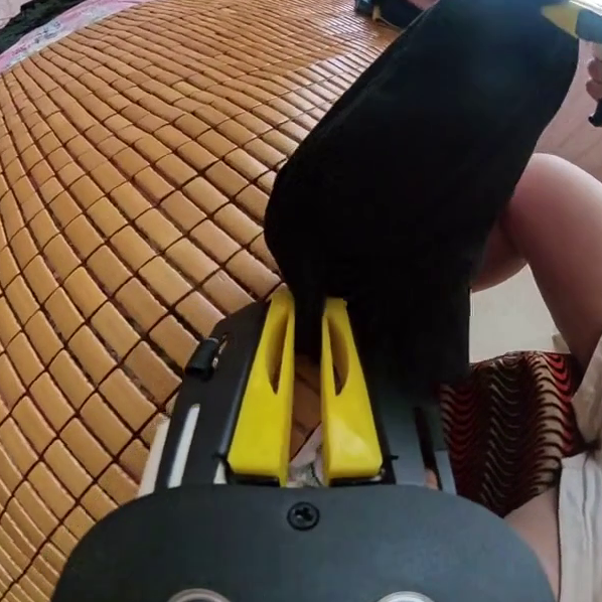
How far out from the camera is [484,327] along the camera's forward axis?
3.124 ft

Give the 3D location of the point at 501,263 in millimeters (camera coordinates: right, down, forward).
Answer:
(382, -71, 456)

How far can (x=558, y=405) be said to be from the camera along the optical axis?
22.6 centimetres

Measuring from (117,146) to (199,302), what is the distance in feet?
0.66

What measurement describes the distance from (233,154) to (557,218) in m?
0.45

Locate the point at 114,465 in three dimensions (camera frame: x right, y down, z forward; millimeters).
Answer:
(-126, 110, 148)

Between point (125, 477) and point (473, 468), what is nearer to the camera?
point (125, 477)

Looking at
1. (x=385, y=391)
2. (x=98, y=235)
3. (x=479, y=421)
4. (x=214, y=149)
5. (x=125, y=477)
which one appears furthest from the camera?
(x=479, y=421)

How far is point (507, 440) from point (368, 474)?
327mm

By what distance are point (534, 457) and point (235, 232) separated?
38.2 centimetres

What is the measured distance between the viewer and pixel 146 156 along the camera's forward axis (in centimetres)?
23.2

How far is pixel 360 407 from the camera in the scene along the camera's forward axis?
74 mm

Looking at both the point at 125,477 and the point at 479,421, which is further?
the point at 479,421

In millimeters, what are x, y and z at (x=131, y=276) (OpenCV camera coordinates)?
(-127, -18, 192)

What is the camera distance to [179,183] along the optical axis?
0.23m

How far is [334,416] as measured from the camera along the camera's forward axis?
7.3 cm

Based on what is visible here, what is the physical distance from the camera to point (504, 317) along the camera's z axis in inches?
39.48

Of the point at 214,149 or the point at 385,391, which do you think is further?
the point at 214,149

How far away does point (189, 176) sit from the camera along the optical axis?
0.752 feet

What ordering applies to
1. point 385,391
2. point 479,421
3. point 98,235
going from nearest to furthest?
point 385,391 → point 98,235 → point 479,421

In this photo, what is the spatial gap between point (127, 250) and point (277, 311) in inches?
6.34

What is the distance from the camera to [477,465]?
28.4cm

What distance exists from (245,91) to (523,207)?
45.7 cm
